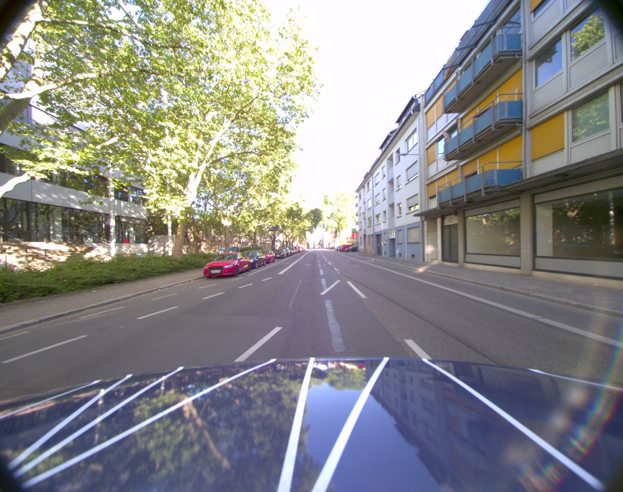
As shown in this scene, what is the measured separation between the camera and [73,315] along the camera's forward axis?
6051 mm

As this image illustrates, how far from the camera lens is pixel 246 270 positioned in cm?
1452

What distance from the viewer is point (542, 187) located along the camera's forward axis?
26.3 feet

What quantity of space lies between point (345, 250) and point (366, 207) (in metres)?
19.3

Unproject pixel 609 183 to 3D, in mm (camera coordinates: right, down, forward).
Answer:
(8846, -1936, 6528)

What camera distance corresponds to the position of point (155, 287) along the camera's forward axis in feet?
32.6

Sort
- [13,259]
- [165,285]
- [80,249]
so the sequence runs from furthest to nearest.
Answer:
[80,249]
[13,259]
[165,285]

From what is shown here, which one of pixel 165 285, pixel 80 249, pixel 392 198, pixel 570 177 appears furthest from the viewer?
pixel 392 198

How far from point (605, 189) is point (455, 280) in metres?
5.22

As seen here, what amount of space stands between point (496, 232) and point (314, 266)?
12007mm

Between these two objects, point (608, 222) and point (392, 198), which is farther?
point (392, 198)

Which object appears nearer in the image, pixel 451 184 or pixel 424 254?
pixel 451 184

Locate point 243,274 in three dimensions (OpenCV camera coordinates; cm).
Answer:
(-451, 173, 1434)

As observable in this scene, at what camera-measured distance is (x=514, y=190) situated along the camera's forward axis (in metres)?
8.54

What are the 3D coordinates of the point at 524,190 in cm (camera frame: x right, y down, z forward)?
(821, -225, 848)

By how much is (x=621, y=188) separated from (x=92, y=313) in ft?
51.8

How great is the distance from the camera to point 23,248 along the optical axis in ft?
42.0

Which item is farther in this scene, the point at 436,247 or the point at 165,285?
the point at 436,247

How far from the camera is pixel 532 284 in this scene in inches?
317

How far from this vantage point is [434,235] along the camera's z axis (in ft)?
55.3

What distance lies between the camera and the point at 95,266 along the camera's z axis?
998cm

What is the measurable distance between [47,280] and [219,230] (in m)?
40.5

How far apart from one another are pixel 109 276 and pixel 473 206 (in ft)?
59.7
